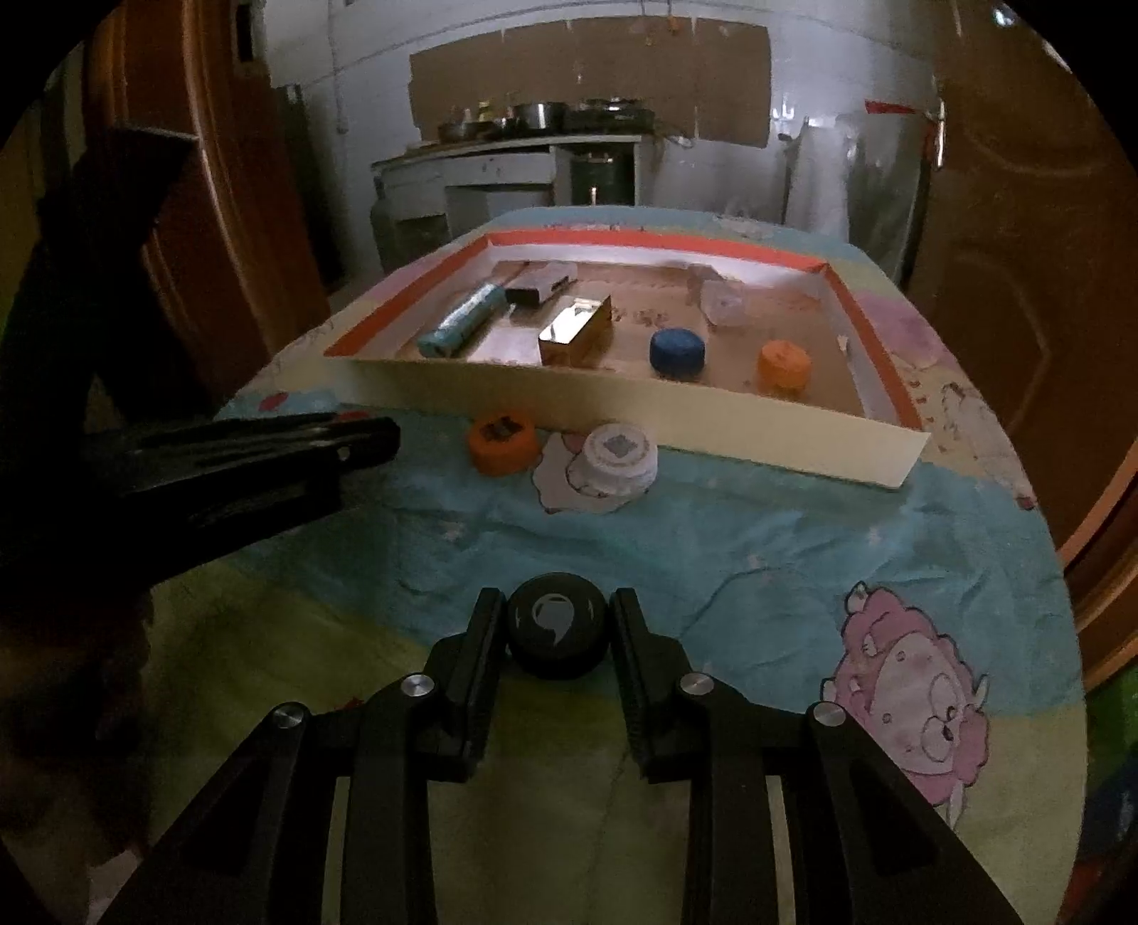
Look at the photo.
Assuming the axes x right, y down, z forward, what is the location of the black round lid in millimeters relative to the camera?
-2, 35, 114
